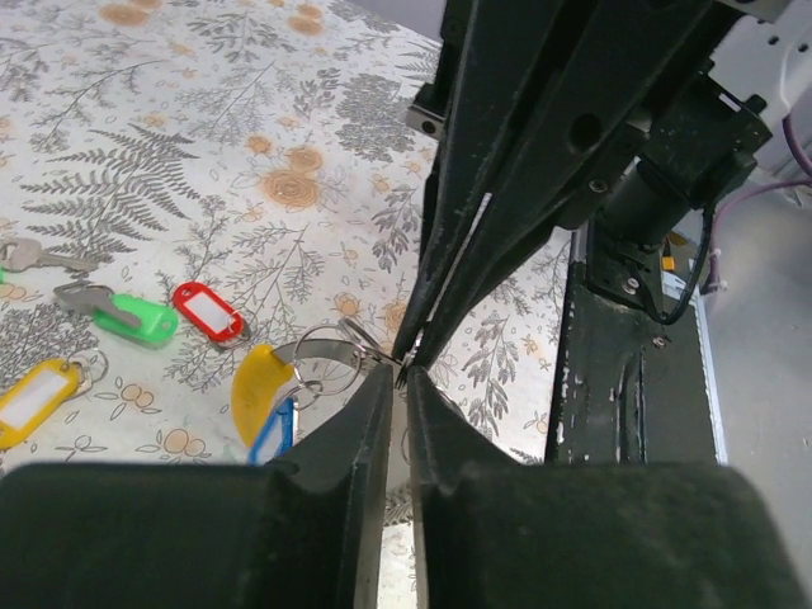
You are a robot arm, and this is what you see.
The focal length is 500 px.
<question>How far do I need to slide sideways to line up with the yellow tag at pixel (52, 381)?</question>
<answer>172 mm to the left.</answer>
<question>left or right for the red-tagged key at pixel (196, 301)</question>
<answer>Left.</answer>
